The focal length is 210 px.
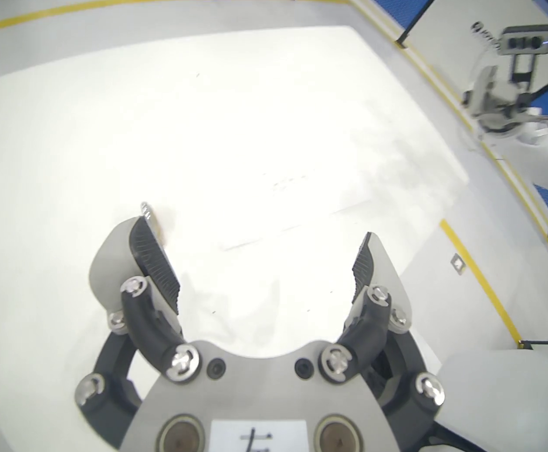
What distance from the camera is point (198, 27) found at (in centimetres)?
137.0

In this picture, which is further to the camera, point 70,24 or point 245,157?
point 70,24

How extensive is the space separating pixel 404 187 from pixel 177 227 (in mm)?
463

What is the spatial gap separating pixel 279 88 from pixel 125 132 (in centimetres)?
29.2

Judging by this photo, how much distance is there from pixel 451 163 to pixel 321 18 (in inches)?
90.41

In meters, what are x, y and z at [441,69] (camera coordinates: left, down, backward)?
(-1.856, -1.729, -2.169)

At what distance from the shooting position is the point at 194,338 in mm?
240

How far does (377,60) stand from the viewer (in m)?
0.589

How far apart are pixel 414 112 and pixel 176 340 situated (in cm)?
75.8

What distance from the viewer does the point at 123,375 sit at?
0.069 metres

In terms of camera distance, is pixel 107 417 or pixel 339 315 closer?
pixel 107 417

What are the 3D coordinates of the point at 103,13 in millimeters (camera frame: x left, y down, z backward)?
(1099, -1373, -1131)

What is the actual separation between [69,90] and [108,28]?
152.8cm

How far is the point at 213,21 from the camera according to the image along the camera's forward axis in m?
1.433

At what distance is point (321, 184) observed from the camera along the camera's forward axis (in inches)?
14.55

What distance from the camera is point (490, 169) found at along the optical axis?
2125mm

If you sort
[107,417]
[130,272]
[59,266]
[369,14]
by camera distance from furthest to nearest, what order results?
[369,14] > [59,266] > [130,272] > [107,417]

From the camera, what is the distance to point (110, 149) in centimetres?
26.1

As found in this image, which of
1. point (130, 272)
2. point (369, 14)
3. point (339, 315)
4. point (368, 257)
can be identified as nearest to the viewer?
point (130, 272)

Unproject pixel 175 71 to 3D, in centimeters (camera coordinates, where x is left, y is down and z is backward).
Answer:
(16.7, -26.3, -33.3)

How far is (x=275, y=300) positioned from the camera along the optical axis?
28.9 centimetres

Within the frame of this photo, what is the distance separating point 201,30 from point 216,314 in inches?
75.66

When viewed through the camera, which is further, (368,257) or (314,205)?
(314,205)
